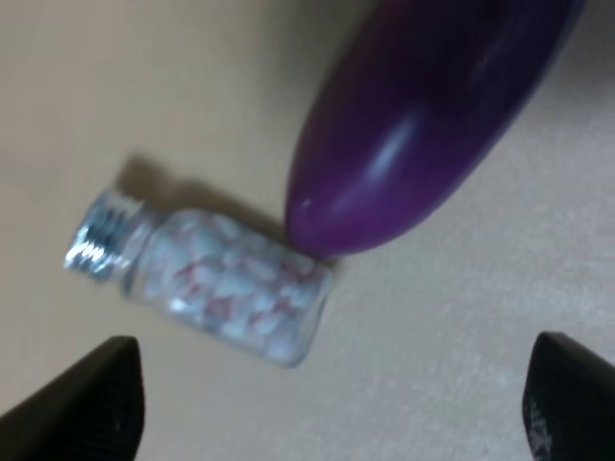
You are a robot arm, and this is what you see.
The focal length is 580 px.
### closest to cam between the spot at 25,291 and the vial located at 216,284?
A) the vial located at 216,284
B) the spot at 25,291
A

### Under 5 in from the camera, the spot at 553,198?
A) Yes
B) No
B

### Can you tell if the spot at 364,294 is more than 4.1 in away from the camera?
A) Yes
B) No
A

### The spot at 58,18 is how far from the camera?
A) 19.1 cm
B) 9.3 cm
A

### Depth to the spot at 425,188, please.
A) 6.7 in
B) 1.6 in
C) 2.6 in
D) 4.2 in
A

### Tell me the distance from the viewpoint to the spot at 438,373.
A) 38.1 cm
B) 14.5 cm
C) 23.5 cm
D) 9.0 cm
C

